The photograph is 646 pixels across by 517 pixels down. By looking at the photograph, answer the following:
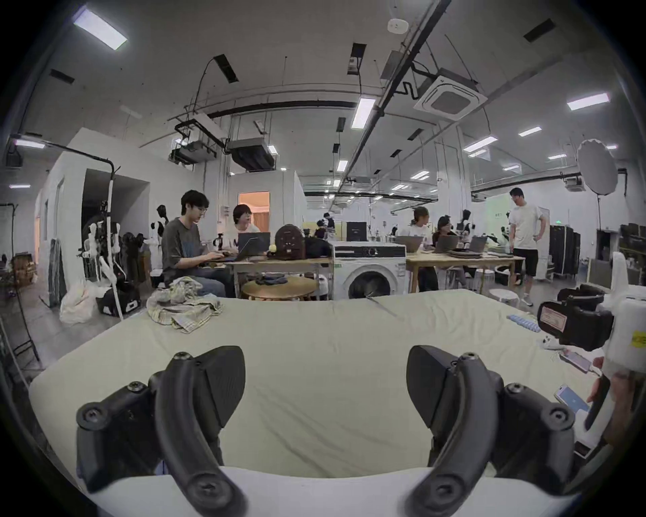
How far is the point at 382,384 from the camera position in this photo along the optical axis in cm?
39.4

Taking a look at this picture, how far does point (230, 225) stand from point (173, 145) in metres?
3.251

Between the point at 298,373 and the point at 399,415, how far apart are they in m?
0.273

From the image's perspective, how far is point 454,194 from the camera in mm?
5389

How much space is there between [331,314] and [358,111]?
391.8cm

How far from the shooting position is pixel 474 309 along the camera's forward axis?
768mm

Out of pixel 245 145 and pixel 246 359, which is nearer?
pixel 246 359

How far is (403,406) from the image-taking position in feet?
1.022

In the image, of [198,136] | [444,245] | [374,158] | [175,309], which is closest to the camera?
[175,309]

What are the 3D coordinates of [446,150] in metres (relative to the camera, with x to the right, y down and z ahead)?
(4.398, -3.883, 5.230)

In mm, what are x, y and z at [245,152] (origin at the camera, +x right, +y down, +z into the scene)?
(-2162, -2967, 4522)

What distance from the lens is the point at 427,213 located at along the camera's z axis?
223.4 centimetres

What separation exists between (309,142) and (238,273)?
713.4 centimetres

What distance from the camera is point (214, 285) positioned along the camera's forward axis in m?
1.313

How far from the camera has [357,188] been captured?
8155mm

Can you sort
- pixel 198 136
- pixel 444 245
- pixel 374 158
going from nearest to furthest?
pixel 444 245 < pixel 198 136 < pixel 374 158

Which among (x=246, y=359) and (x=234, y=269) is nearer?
(x=246, y=359)

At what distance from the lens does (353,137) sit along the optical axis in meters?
6.769

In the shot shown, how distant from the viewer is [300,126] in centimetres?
617.5

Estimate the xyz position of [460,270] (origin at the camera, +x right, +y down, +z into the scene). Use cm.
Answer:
(185.9, 15.9, 217.5)

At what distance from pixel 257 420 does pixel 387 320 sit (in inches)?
24.98

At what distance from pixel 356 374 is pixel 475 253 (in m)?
1.738
